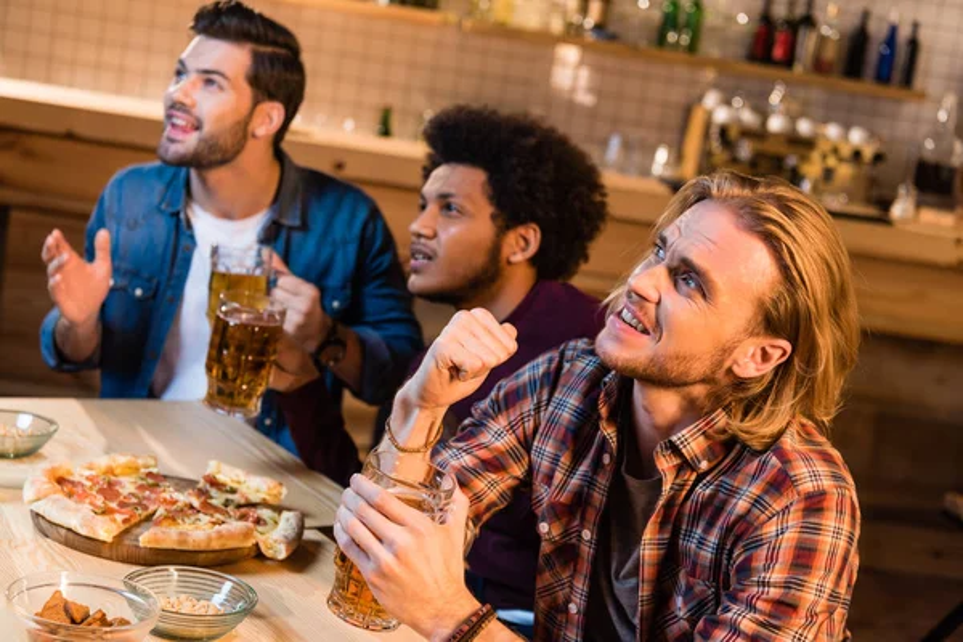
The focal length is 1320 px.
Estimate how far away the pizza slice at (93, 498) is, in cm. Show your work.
Edges: (24, 503), (160, 479)
Real size ≈ 17.7 cm
Size in pixels = √((160 − 24)² + (503 − 479)²) = 138 px
Depth = focal length × real size ÷ size in pixels = 1320 × 17.7 ÷ 138 = 169.3 cm
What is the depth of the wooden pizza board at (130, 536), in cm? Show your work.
Edges: (38, 532), (258, 545)
Real size ≈ 26.6 cm
Size in pixels = √((258 − 38)² + (545 − 532)²) = 220 px
Depth = focal length × real size ÷ size in pixels = 1320 × 26.6 ÷ 220 = 159.6 cm
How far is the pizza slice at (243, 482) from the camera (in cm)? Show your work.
Edges: (202, 475), (283, 500)
Real size ≈ 12.0 cm
Size in pixels = √((283 − 202)² + (500 − 475)²) = 85 px
Depth = focal length × real size ÷ size in pixels = 1320 × 12.0 ÷ 85 = 186.4 cm
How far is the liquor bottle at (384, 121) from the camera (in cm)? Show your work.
Edges: (385, 105), (385, 137)
Real size ≈ 13.3 cm
Size in pixels = 137 − 105 = 32 px
Depth = focal length × real size ÷ size in pixels = 1320 × 13.3 ÷ 32 = 548.6 cm
